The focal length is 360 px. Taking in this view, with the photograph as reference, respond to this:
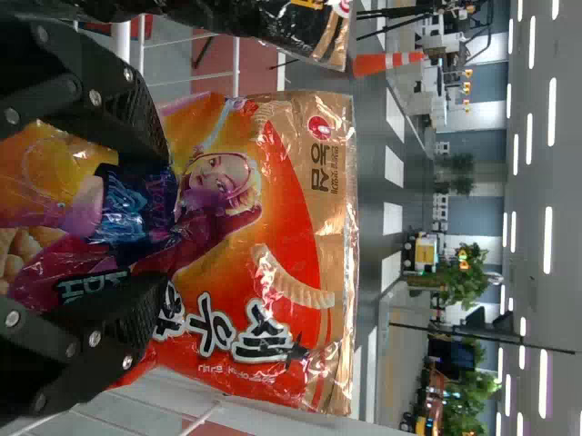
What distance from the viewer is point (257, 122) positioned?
0.570 feet

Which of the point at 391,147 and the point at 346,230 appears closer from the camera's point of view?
the point at 346,230

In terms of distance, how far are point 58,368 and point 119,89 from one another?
9.4 cm

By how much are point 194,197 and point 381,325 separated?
220.00 inches

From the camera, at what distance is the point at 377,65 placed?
3876mm

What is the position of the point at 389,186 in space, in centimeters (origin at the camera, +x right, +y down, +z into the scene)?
(149.8, -46.5, 568.1)

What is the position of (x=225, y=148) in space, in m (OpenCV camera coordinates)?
(-0.033, -0.032, 0.171)

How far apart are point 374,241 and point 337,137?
5.078 m

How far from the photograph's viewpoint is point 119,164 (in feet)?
0.549

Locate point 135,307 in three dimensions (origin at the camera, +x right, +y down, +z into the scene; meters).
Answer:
(-0.060, 0.035, 0.135)

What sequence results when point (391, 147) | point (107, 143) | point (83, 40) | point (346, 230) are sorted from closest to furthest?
point (83, 40) → point (107, 143) → point (346, 230) → point (391, 147)

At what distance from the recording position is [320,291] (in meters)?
0.171

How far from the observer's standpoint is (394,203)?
235.20 inches

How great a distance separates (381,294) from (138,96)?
5.667 m

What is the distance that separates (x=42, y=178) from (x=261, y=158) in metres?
0.098

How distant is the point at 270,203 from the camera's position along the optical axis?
0.169 meters

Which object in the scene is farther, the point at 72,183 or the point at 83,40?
the point at 72,183

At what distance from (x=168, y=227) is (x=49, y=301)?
0.198 ft

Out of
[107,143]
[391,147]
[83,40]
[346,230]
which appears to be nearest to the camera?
[83,40]

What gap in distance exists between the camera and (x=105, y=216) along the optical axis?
0.533ft

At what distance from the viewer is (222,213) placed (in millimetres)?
167

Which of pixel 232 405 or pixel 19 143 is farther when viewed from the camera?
pixel 232 405

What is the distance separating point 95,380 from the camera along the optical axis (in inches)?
4.53
